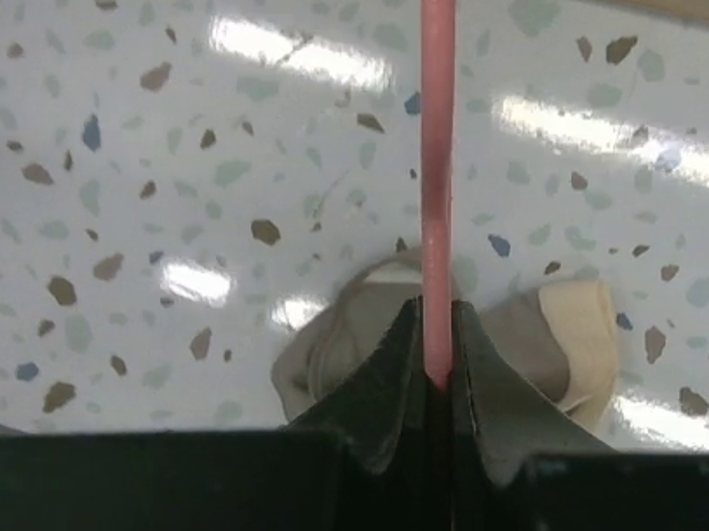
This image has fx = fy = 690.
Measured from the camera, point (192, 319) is 43.4 centimeters away.
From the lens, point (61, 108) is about 43.9 centimeters away.
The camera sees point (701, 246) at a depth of 36.4 centimeters.
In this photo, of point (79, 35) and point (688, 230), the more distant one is point (79, 35).
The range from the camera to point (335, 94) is 40.1 centimeters.
